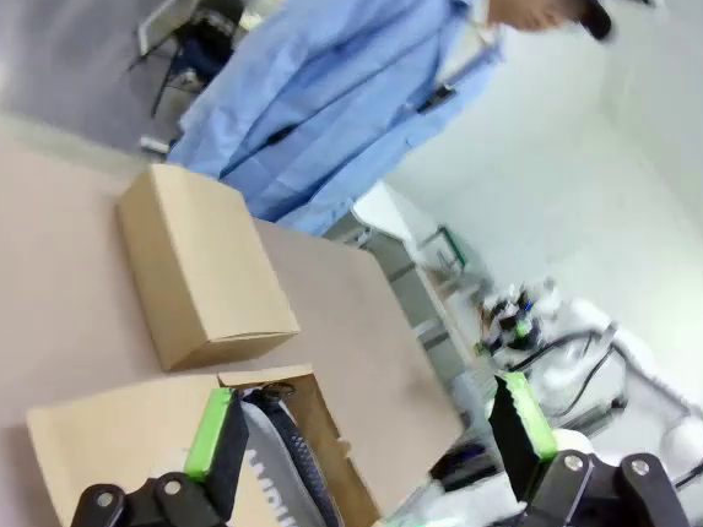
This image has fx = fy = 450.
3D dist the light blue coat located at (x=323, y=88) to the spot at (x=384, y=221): 1.0m
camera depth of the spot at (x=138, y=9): 2.4m
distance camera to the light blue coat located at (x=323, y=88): 0.7m
